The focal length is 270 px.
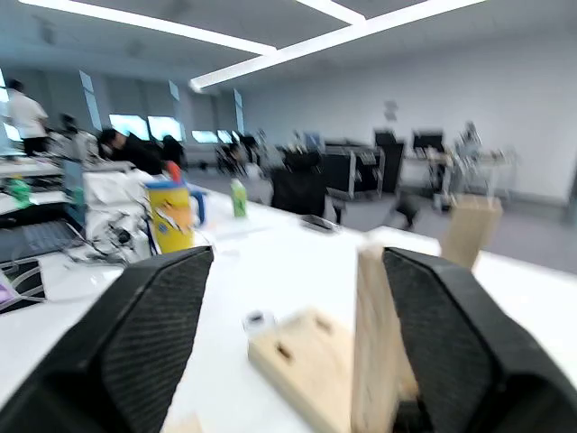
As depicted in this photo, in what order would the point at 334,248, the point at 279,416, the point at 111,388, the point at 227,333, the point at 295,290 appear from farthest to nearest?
the point at 334,248
the point at 295,290
the point at 227,333
the point at 279,416
the point at 111,388

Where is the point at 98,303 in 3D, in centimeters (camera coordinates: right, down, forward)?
(-4.3, 1.5, 6.1)

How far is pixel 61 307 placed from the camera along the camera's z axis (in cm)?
50.8

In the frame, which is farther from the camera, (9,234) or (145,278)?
(9,234)

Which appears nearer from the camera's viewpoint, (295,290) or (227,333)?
(227,333)

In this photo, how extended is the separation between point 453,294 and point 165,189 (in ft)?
1.95

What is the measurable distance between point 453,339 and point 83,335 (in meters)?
0.08

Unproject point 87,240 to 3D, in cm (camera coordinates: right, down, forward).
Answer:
(-60.3, 1.3, 80.0)

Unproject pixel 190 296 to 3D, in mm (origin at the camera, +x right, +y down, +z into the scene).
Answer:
(-31, 18, 82)

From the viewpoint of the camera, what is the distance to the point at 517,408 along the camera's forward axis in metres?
0.05

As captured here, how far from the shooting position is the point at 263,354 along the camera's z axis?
36.4 centimetres

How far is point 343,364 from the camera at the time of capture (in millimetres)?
348

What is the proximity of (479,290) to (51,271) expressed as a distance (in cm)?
85.3

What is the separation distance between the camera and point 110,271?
650mm

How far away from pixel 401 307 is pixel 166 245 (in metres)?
0.60

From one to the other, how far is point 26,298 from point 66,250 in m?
0.25

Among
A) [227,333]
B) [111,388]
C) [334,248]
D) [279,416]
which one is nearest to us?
[111,388]

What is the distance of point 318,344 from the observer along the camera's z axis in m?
0.38

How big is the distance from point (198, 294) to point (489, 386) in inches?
3.02

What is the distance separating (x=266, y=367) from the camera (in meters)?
0.36

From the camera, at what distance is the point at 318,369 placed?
34.1 cm

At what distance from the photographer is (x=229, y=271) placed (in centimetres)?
64.8
